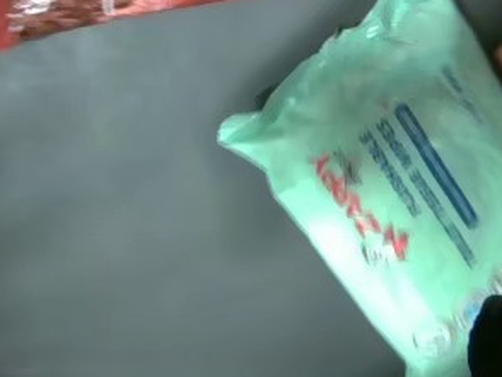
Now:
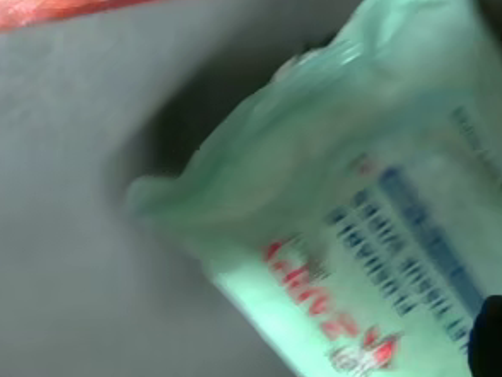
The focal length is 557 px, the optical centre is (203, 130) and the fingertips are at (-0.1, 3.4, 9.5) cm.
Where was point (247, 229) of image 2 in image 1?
[305, 147]
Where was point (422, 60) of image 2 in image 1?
[421, 34]
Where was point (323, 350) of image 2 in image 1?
[356, 244]
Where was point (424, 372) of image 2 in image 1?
[428, 263]
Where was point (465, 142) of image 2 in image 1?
[451, 89]
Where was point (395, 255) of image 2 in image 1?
[407, 169]
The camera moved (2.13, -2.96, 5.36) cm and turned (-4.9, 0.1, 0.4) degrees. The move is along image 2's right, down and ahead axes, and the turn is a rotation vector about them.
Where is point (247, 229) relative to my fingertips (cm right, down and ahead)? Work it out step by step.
Same point in image 1: (305, 147)
Lens distortion: small
Corrected for the turn = (305, 147) rotated by (4.9, -0.1, -0.4) degrees = (304, 99)
Parallax in y = 99 − 229 = -130 px
Pixels from centre = 99 − 130 = -31 px
Depth = (focal length × move down − pixels from centre × move ahead) ÷ parallax = (557 × (-2.96) − (-31) × 5.36) ÷ (-130) = (-1648.72 − (-166.16)) ÷ (-130) = -1482.56 ÷ (-130) = 11.4 cm
Right of the camera = (x − centre x) × depth ÷ focal length = (247 − 203) × 11.4 ÷ 557 = 0.9 cm
Down from the camera = (y − centre y) × depth ÷ focal length = (229 − 130) × 11.4 ÷ 557 = 2.0 cm
Offset = (right, down, depth) − fingertips = (0.9, 2.0, 11.4) − (-0.1, 3.4, 9.5) = (1.0, -1.4, 1.9) cm
Is that point where the fingertips would close? no
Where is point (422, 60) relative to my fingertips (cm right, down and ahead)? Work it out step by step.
Same point in image 1: (421, 34)
Lens distortion: small
Corrected for the turn = (421, 34) rotated by (4.9, -0.1, -0.4) degrees = (423, -17)
Parallax in y = -17 − 60 = -77 px
Pixels from centre = -17 − 130 = -147 px
Depth = (focal length × move down − pixels from centre × move ahead) ÷ parallax = (557 × (-2.96) − (-147) × 5.36) ÷ (-77) = (-1648.72 − (-787.92)) ÷ (-77) = -860.8 ÷ (-77) = 11.2 cm
Right of the camera = (x − centre x) × depth ÷ focal length = (422 − 203) × 11.2 ÷ 557 = 4.4 cm
Down from the camera = (y − centre y) × depth ÷ focal length = (60 − 130) × 11.2 ÷ 557 = -1.4 cm
Offset = (right, down, depth) − fingertips = (4.4, -1.4, 11.2) − (-0.1, 3.4, 9.5) = (4.5, -4.8, 1.7) cm
Is that point where the fingertips would close? no
